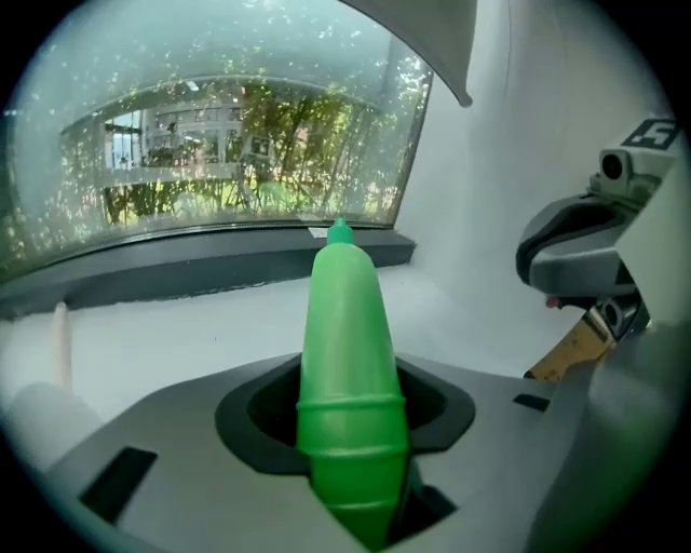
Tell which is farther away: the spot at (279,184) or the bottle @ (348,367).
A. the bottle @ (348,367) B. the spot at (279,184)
B
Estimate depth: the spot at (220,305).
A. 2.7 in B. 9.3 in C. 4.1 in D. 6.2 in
D
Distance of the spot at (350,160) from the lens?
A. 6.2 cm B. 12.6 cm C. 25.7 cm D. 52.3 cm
C
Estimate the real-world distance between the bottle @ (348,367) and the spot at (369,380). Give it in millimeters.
14 mm
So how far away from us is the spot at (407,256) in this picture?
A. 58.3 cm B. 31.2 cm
B
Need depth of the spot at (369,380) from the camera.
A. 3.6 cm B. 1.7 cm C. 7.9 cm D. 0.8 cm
C
